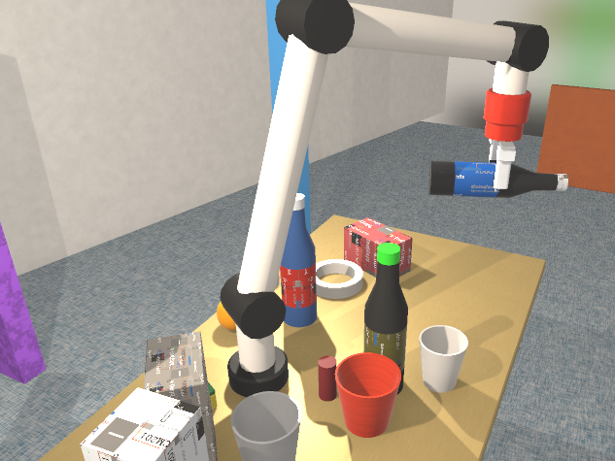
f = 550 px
What depth would a depth sensor at the camera report for the point at (375, 333) in inches? Round it.
29 inches
How far does the bottle near (483, 180) lie from the point of view of this shot in inches? Round it.
36 inches
Does the point at (400, 279) sit beyond the 70 inches mark from the camera? Yes or no?
no
which one closer to camera, the point at (529, 260) or the cup near (439, 365)?
the cup near (439, 365)
Measure how far the cup near (439, 365) and the bottle near (483, 180) are from each other. Answer in inches. Round it.
13 inches
At what distance from the camera does the point at (308, 114) appear in inches? Round it.
26 inches
